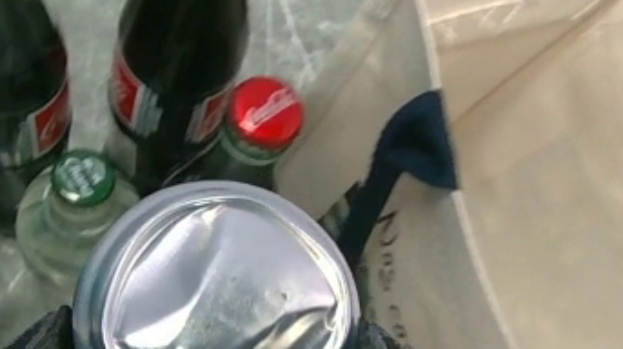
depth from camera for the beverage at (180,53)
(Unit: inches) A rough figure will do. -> Somewhere near 12 inches.
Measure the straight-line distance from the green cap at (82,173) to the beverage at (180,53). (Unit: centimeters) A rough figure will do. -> That's roughly 7 centimeters.
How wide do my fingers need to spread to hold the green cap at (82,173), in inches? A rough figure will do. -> My estimate is 1 inch.
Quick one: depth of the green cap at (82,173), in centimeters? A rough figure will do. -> The green cap at (82,173) sits about 31 centimeters away.
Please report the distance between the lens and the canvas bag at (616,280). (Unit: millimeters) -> The canvas bag at (616,280) sits about 389 millimeters away.
